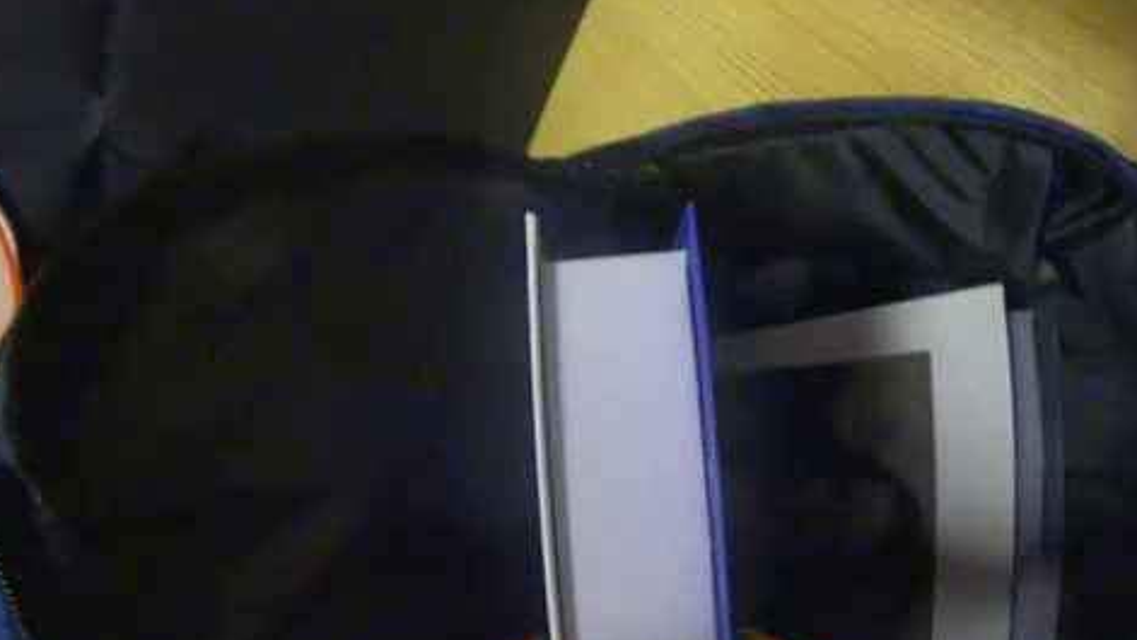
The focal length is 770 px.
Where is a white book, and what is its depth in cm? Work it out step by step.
Pixel: (628, 433)
Edges: (547, 577), (723, 564)
Size in the image = √((723 - 547)² + (577 - 564)²) = 176 px
Physical size ≈ 3.2 cm
Depth = focal length × physical size / size in the image = 770 × 3.2 / 176 = 14.0 cm
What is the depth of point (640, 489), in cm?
13.6
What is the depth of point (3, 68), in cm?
31.9
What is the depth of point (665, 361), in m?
0.143
